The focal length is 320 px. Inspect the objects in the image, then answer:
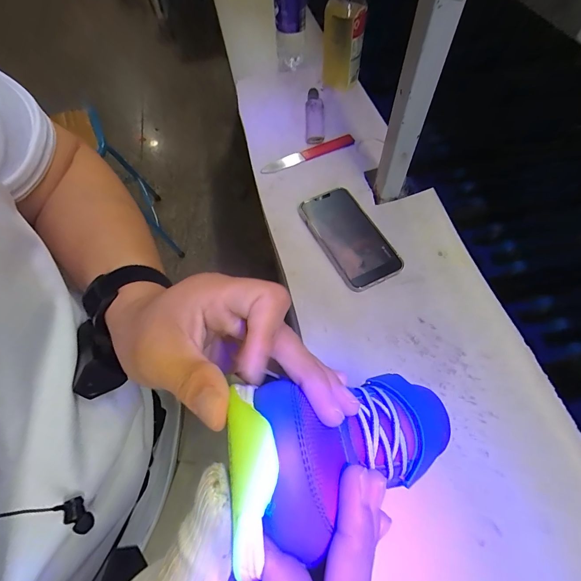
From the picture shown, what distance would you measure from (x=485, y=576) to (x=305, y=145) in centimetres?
58.2

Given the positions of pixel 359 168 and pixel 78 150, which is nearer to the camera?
pixel 78 150

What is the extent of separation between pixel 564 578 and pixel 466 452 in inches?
4.34

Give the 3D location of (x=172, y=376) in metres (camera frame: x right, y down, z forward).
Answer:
(-0.062, 0.045, 0.168)

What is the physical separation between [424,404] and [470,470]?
152 millimetres

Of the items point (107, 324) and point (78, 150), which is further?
point (78, 150)

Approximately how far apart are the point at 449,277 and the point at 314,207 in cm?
20.8

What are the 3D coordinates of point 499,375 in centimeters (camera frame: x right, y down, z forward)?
(23.1, 9.3, 34.8)

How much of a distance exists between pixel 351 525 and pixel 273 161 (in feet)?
1.639

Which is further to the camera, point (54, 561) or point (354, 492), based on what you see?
point (54, 561)

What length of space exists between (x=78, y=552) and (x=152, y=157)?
183.1cm

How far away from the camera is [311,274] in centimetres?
42.9

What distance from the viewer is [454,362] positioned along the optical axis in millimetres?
360

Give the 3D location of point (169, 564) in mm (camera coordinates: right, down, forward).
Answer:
(-49, 112, 131)

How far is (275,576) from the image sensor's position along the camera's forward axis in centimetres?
12.4

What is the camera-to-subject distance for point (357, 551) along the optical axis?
5.11 inches

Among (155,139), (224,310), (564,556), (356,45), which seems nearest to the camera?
(224,310)

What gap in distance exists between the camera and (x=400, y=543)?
288 millimetres

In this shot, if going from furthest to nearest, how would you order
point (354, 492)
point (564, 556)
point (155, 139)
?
point (155, 139)
point (564, 556)
point (354, 492)

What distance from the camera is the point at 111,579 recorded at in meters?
0.200

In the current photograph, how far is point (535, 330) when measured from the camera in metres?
0.421

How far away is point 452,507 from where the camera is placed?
0.297 m

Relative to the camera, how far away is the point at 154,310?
0.616 feet
